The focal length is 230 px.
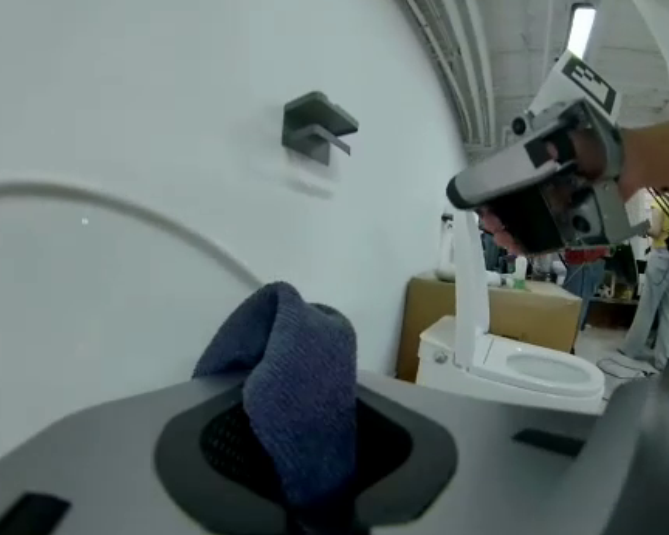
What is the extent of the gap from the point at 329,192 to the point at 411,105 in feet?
3.228

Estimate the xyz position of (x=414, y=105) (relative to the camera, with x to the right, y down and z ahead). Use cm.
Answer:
(49.5, -93.2, 118.1)

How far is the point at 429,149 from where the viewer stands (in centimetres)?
144.4

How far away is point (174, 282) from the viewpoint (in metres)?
0.304

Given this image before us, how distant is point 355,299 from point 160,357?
591 mm

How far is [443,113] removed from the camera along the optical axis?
1923 mm

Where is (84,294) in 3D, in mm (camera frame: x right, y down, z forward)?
(-316, 41, 198)

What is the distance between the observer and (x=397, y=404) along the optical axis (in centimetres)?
7.5

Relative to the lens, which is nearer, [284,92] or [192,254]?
[192,254]

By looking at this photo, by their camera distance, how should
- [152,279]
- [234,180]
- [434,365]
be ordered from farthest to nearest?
[434,365], [234,180], [152,279]

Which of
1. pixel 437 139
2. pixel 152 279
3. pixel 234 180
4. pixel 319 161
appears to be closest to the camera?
pixel 152 279

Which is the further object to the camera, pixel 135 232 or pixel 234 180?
pixel 234 180

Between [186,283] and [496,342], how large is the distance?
1087mm

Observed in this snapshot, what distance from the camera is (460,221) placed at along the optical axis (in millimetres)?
717

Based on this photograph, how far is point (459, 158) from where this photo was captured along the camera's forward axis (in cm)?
272.5

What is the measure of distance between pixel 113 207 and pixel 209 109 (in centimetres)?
22.9

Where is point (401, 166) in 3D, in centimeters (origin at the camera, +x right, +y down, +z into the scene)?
(32.1, -46.4, 102.3)

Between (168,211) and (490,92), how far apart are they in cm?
316.7

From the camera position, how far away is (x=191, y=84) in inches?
10.63

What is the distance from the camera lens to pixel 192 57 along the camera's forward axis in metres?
0.259

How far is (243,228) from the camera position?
401mm

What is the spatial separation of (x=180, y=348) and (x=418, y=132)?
150.4 cm

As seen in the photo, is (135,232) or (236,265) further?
(236,265)
